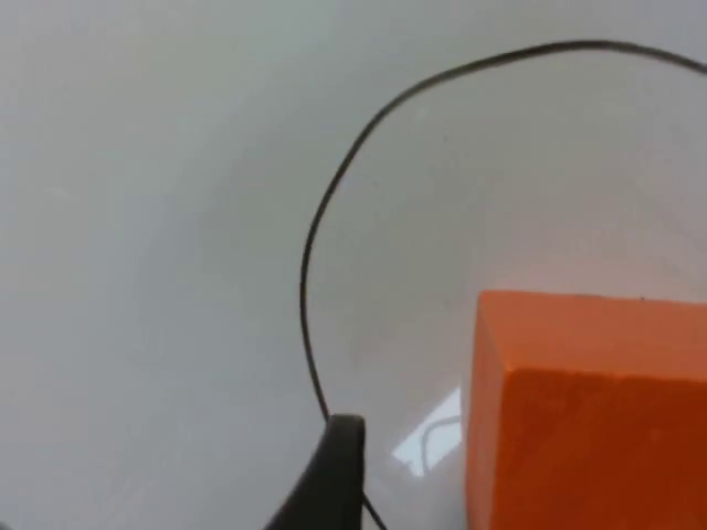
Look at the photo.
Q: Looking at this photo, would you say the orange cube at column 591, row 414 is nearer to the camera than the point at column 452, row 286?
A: yes
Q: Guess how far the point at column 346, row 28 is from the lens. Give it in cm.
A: ~13.5 centimeters
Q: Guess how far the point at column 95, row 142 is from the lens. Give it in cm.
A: ~14.7 centimeters
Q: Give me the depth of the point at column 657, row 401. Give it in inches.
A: ~3.7 inches
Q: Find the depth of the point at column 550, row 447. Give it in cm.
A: ~9.7 centimeters
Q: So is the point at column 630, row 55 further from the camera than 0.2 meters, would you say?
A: no
